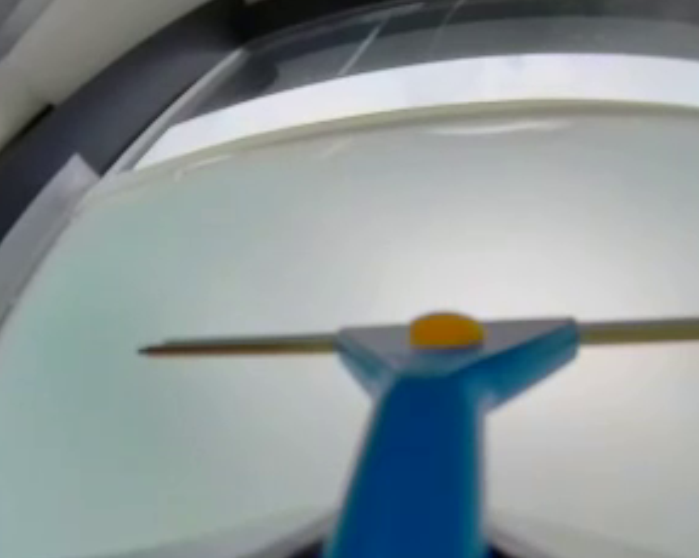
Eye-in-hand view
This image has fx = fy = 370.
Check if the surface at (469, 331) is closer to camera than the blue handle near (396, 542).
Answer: nope
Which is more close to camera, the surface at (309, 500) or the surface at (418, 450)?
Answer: surface at (418, 450)
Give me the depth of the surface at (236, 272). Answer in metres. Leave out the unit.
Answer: 0.233
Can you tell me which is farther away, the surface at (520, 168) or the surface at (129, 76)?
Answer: surface at (129, 76)
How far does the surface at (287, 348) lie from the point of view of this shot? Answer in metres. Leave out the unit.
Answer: 0.168
